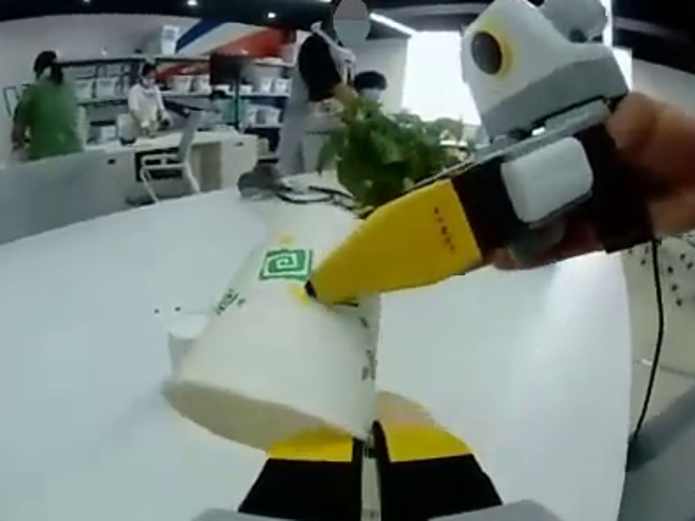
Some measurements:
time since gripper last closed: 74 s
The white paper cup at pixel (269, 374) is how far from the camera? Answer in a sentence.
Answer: That's 9.8 cm.
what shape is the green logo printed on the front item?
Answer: It's a squarish spiral.
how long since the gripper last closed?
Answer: 74 s
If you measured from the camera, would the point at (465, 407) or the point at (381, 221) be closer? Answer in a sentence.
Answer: Pretty sure it's the point at (381, 221).
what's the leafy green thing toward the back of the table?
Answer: A plant
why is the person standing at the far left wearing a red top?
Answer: The person at the far left is actually wearing a green top.
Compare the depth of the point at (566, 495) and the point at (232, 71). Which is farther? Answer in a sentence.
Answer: The point at (232, 71) is farther.
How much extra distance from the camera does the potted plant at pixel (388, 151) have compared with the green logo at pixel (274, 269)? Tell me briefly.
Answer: About 63.2 cm further away.
